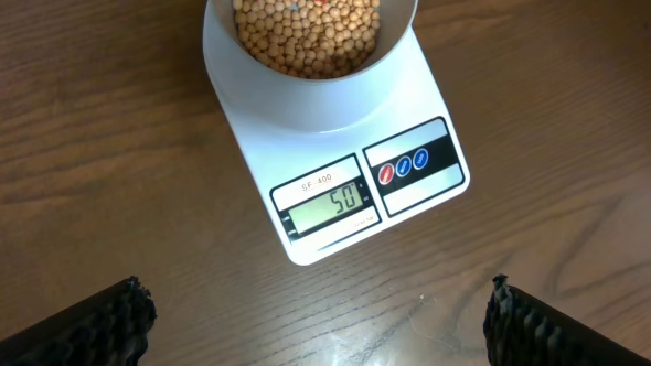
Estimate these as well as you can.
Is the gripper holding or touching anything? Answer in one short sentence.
No, the gripper is open and isn't holding or touching anything.
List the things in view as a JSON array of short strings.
["digital scale", "white bowl", "small round tan beans or beads", "wooden tabletop", "two black gripper fingers"]
how far away is the wood-grain tabletop at (x=76, y=146) from the camera in this shot
Report lengths in cm. Number only.
25
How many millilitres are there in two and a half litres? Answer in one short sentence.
There are 2,500 millilitres in two and a half litres.
How far away from the viewer does the flat white scale at (x=259, y=135) sit, in cm? Number only.
25
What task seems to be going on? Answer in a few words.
Weighing small round items
